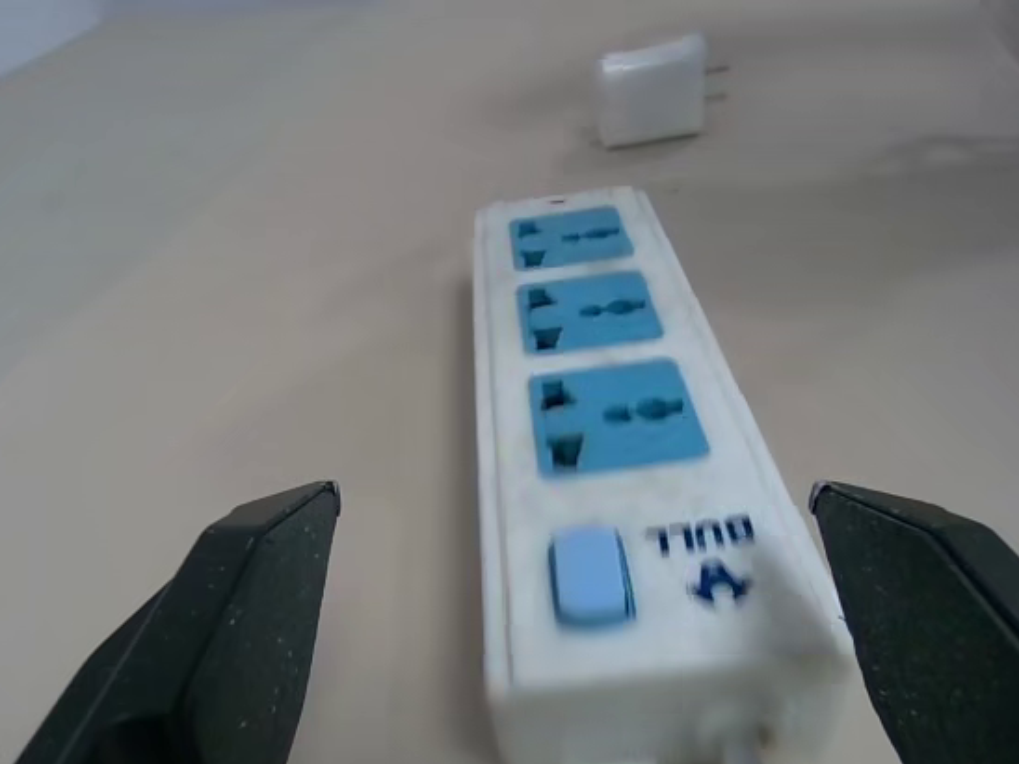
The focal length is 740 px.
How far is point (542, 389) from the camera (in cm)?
16.1
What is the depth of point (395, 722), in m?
0.148
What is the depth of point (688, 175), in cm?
31.2
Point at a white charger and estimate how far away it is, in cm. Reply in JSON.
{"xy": [655, 93], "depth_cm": 31.4}
